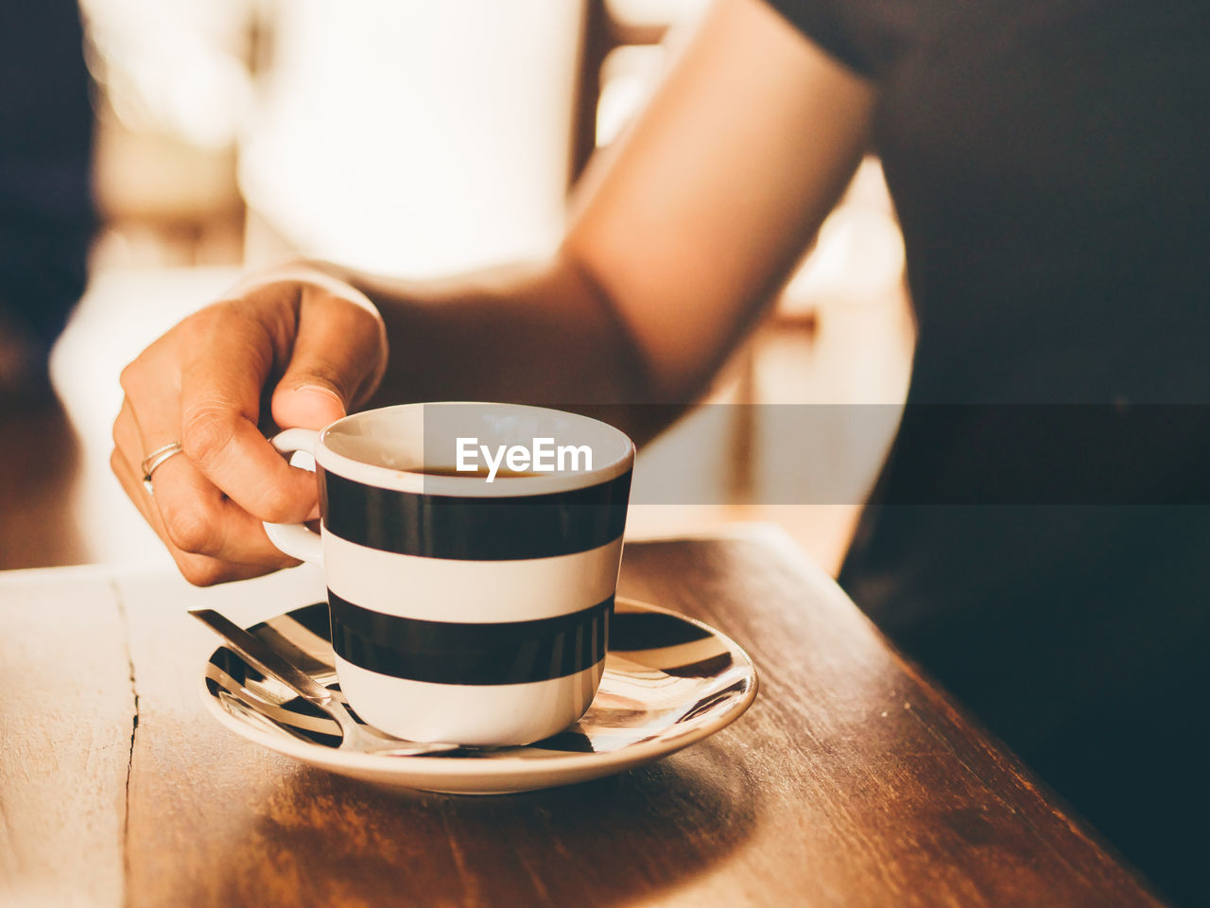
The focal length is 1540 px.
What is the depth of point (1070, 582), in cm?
66.7
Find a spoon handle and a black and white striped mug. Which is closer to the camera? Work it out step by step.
Spoon handle: pixel (265, 657), depth ≈ 45.1 cm
Black and white striped mug: pixel (469, 563), depth ≈ 39.3 cm
Depths: 39.3 < 45.1
Closer to the camera: black and white striped mug
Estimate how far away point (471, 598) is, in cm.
39.5
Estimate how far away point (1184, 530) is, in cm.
64.3
